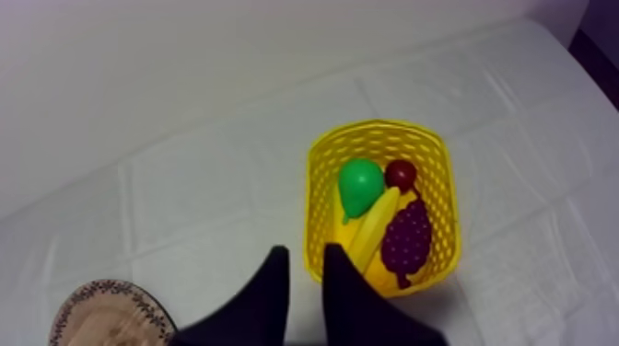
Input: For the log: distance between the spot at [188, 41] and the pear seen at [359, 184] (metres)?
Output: 0.328 metres
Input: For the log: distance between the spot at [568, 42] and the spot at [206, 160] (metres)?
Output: 0.931 metres
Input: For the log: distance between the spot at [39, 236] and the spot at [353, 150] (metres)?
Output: 0.642 metres
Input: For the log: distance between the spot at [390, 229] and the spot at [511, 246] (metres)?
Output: 0.188 metres
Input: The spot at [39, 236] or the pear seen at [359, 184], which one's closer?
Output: The pear seen at [359, 184]
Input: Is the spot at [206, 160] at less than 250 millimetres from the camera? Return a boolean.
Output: False
